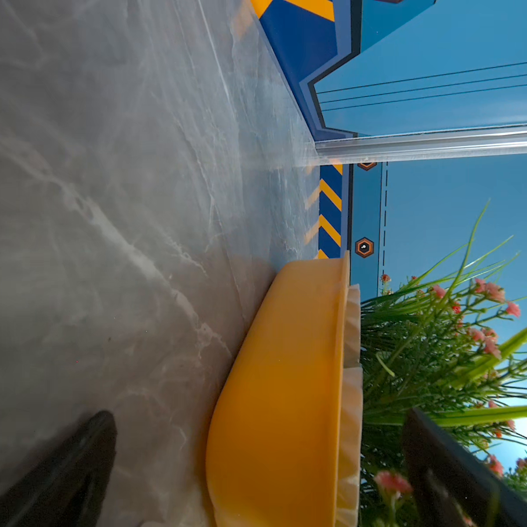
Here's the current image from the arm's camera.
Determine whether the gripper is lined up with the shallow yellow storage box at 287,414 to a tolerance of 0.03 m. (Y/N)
N
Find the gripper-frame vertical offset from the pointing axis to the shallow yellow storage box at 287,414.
down 0.045 m
